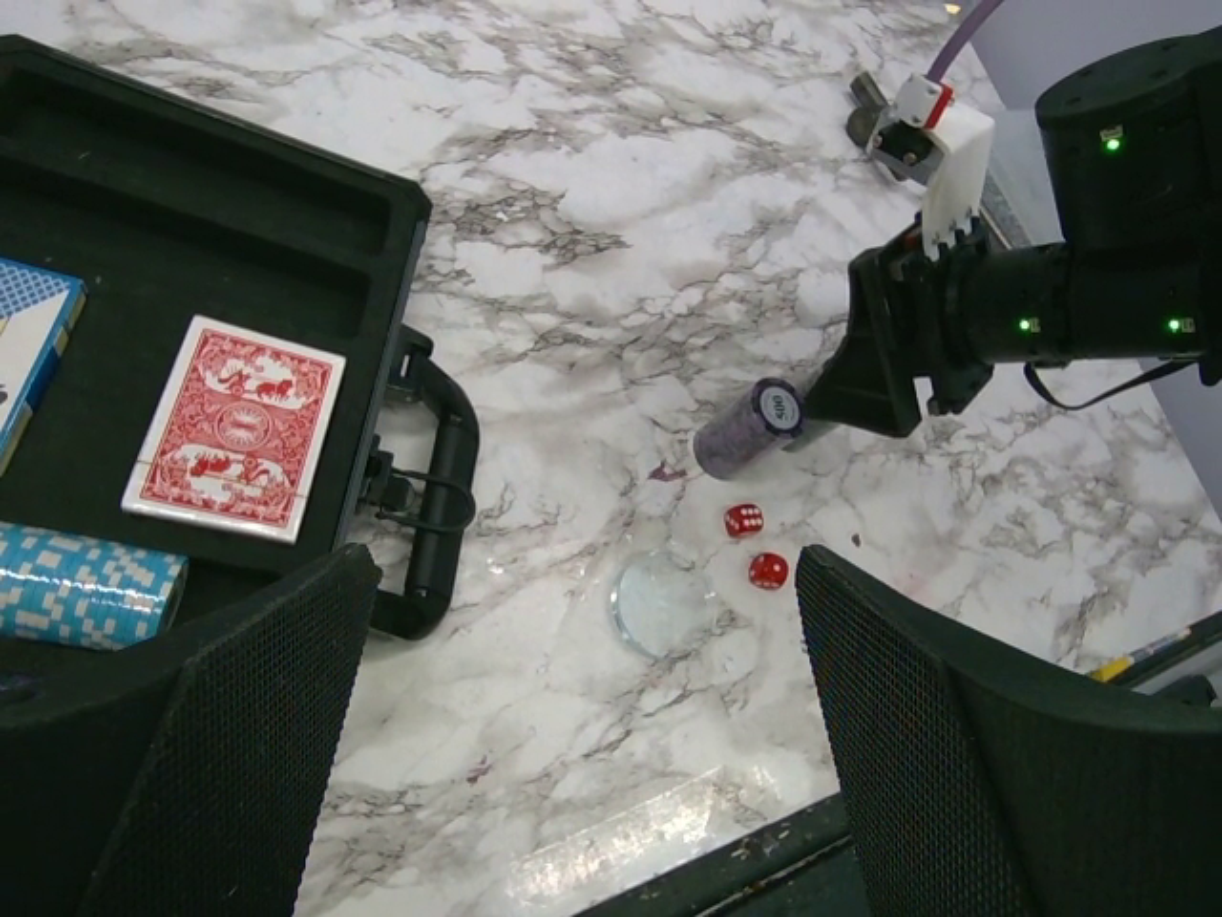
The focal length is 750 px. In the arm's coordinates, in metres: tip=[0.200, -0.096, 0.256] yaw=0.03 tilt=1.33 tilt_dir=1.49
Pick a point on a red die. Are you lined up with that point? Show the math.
Red die: pixel (770, 568)
Where the gripper would land, going straight down: (397, 707)
Offset right in the picture ~ 0.208 m
Offset up in the picture ~ 0.089 m
Picture right, in the arm's axes = (cos(yaw), sin(yaw)) = (cos(0.03), sin(0.03)) = (1.000, 0.030)
Picture up, in the arm's axes = (-sin(yaw), cos(yaw)) = (-0.030, 1.000)
Move = offset right * picture right + offset up * picture up = 0.208 * (1.000, 0.030) + 0.089 * (-0.030, 1.000) = (0.205, 0.095) m
Goal = tip + move = (0.200, -0.096) + (0.205, 0.095) = (0.405, -0.001) m
Length of the move = sqrt(0.205**2 + 0.095**2) = 0.226 m
Lined up (within 0.02 m)? 0.226 >= 0.02, so no
